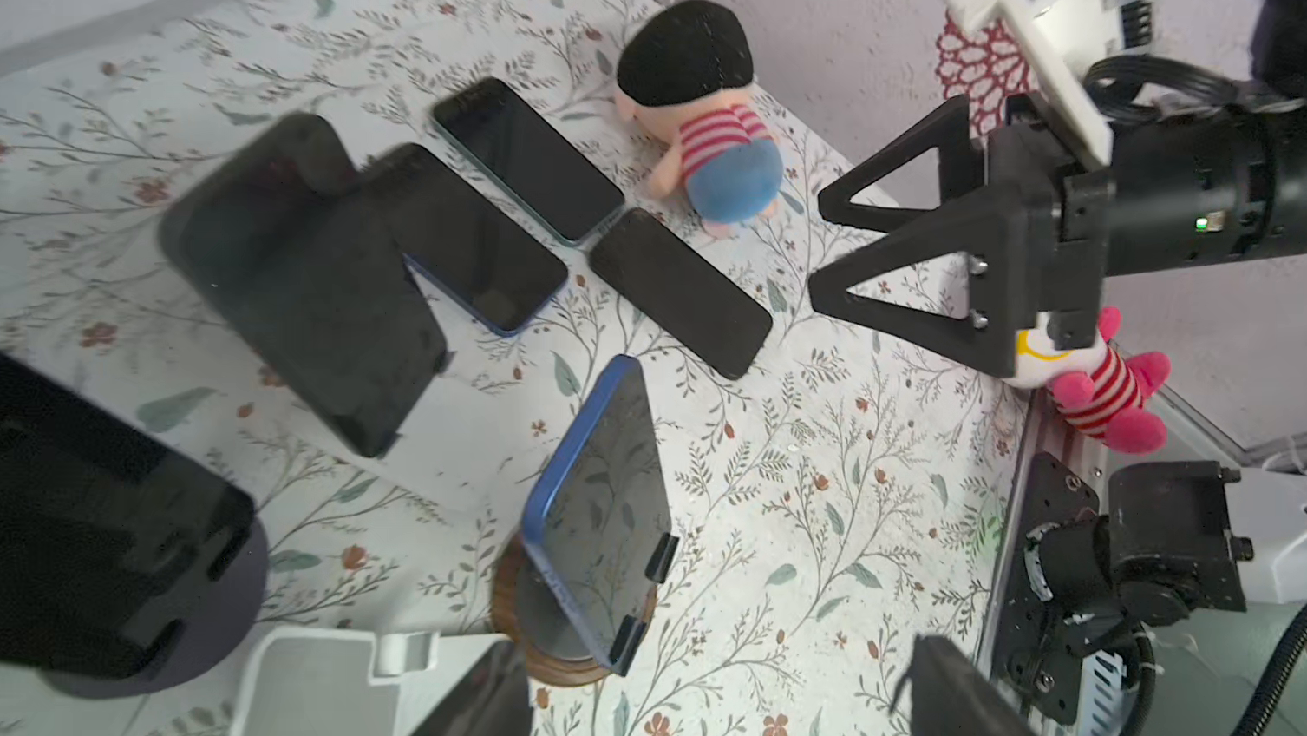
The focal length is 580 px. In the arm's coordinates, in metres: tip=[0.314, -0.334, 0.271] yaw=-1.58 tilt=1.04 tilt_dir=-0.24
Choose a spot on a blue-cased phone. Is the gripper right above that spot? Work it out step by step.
Blue-cased phone: at (599, 543)
Where the gripper would land: (536, 695)
Error right in the picture ~ 0.001 m
Error up in the picture ~ 0.046 m
Picture right, in the arm's axes = (cos(yaw), sin(yaw)) = (cos(-1.58), sin(-1.58)) = (-0.009, -1.000)
Picture up, in the arm's axes = (-sin(yaw), cos(yaw)) = (1.000, -0.009)
Move = error right * picture right + error up * picture up = 0.001 * (-0.009, -1.000) + 0.046 * (1.000, -0.009) = (0.046, -0.001) m
Target = tip + move = (0.314, -0.334) + (0.046, -0.001) = (0.360, -0.335) m
Length of the move = sqrt(0.046**2 + (-0.001)**2) = 0.046 m
Lined up (within 0.02 m)? 0.046 >= 0.02, so no
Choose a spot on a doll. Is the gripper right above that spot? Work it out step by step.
Doll: at (686, 58)
Where the gripper would land: (536, 695)
Error right in the picture ~ 0.040 m
Error up in the picture ~ 0.405 m
Picture right, in the arm's axes = (cos(yaw), sin(yaw)) = (cos(-1.58), sin(-1.58)) = (-0.009, -1.000)
Picture up, in the arm's axes = (-sin(yaw), cos(yaw)) = (1.000, -0.009)
Move = error right * picture right + error up * picture up = 0.040 * (-0.009, -1.000) + 0.405 * (1.000, -0.009) = (0.405, -0.044) m
Target = tip + move = (0.314, -0.334) + (0.405, -0.044) = (0.719, -0.378) m
Length of the move = sqrt(0.405**2 + (-0.044)**2) = 0.407 m
Lined up (within 0.02 m)? 0.407 >= 0.02, so no
